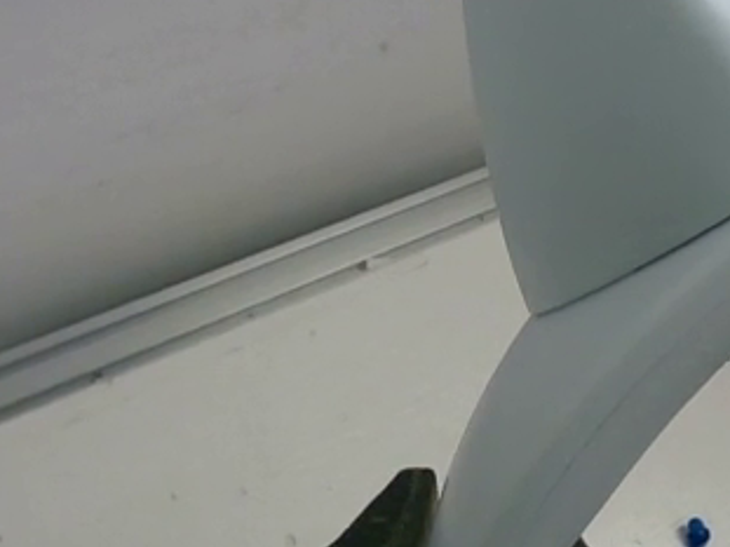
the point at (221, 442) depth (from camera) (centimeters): 63.5
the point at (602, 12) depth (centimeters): 8.6
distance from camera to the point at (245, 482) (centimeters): 62.1
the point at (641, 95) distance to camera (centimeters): 8.3
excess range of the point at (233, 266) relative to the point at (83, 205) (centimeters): 9.5
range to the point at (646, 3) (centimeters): 8.3
